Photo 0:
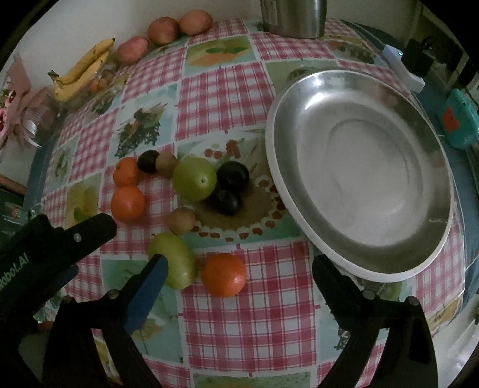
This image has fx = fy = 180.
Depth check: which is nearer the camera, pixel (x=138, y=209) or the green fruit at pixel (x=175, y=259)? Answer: the green fruit at pixel (x=175, y=259)
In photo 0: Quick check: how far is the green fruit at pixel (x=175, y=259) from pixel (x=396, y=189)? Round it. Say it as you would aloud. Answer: twenty-three centimetres
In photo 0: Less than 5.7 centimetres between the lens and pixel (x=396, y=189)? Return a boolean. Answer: false
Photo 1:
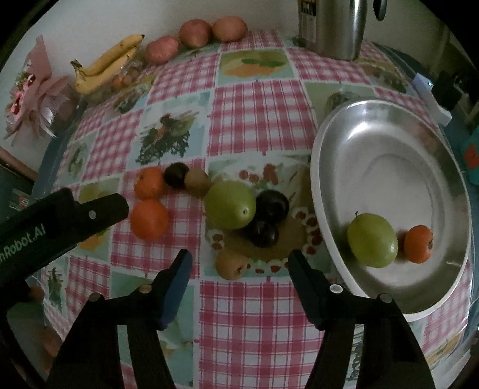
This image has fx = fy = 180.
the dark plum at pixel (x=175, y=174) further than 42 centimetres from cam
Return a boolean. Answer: false
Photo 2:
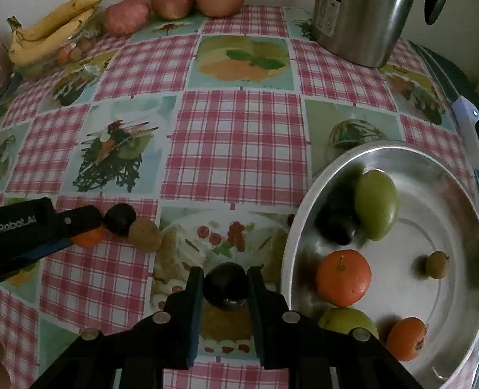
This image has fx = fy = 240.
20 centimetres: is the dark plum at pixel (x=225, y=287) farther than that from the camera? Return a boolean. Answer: false
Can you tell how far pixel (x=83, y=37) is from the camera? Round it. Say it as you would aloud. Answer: twenty-six centimetres
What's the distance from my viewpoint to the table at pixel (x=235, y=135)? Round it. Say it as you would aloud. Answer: twenty-one centimetres
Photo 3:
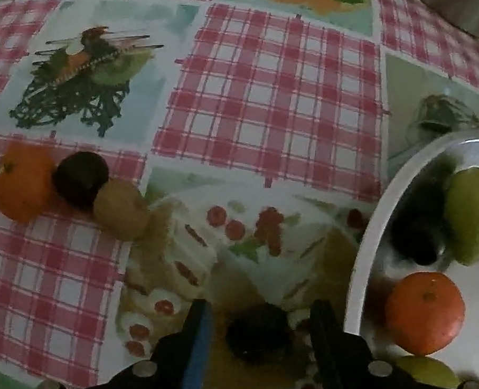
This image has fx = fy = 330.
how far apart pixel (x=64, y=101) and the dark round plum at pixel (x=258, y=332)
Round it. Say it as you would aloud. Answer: sixteen centimetres
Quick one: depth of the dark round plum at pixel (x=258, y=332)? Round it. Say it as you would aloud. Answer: eleven centimetres
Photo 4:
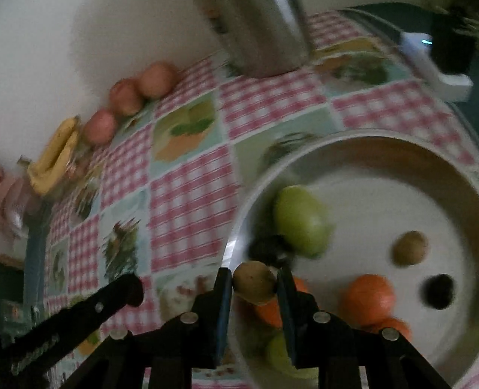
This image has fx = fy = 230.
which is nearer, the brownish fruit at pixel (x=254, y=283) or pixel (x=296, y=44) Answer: the brownish fruit at pixel (x=254, y=283)
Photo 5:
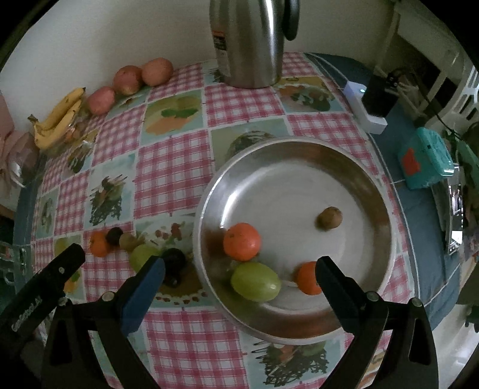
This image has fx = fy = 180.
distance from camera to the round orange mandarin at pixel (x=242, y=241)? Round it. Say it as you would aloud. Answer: seventeen centimetres
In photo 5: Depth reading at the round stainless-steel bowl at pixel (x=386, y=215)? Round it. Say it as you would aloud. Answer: seventeen centimetres
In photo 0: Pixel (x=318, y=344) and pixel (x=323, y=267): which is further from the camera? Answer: pixel (x=318, y=344)
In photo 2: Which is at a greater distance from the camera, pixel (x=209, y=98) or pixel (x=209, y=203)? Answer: pixel (x=209, y=98)
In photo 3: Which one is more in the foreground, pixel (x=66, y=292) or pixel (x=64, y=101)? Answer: pixel (x=66, y=292)
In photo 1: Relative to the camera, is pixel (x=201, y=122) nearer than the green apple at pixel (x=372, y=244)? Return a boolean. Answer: false
